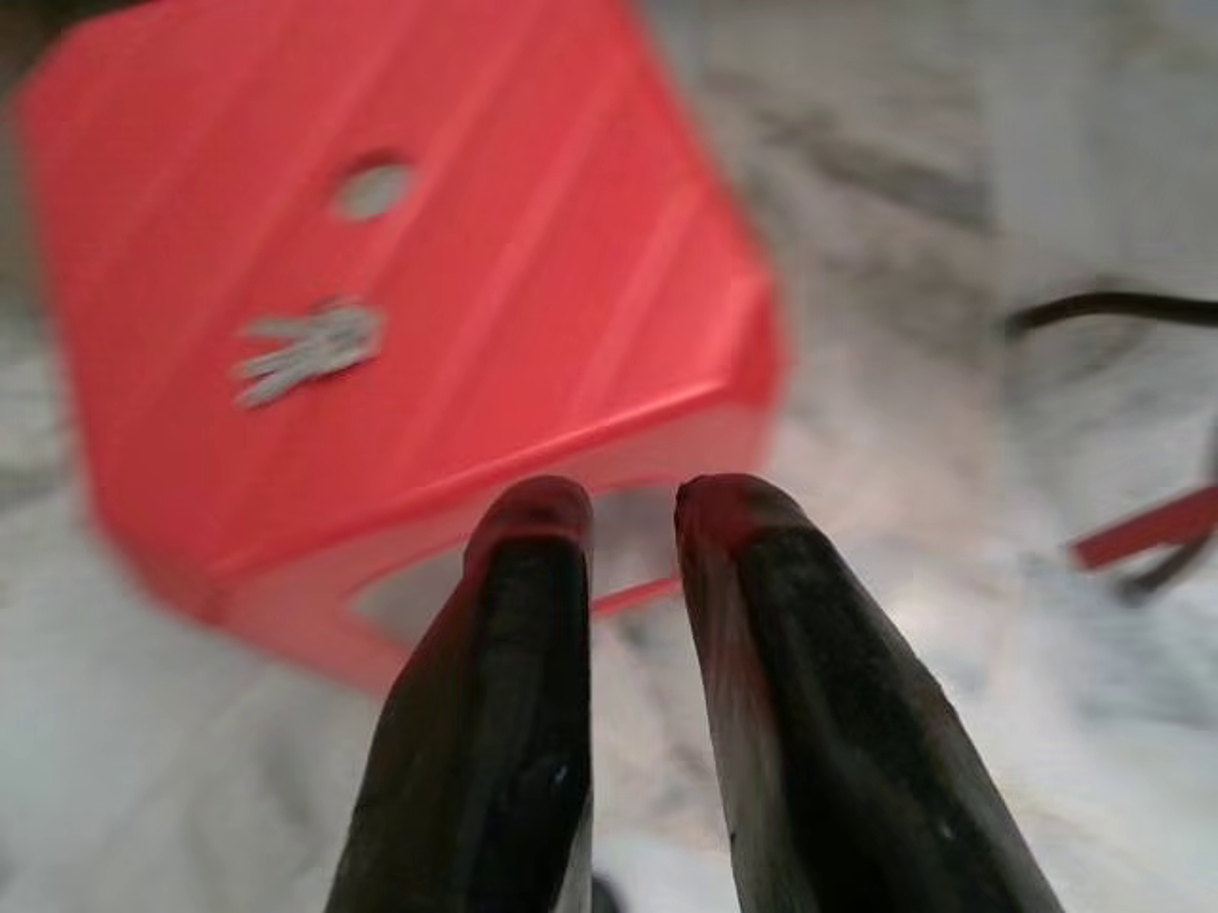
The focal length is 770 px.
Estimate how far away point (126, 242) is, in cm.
30.6
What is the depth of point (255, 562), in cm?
26.9
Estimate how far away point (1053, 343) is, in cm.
80.8
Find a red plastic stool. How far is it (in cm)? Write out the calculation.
Pixel: (564, 280)
Opposite edges: (73, 386), (751, 244)
Span in pixels = √((751 − 73)² + (386 − 244)²) = 693 px
Actual span ≈ 26.4 cm
Distance from the camera = focal length × actual span / span in pixels = 770 × 26.4 / 693 = 29.3 cm
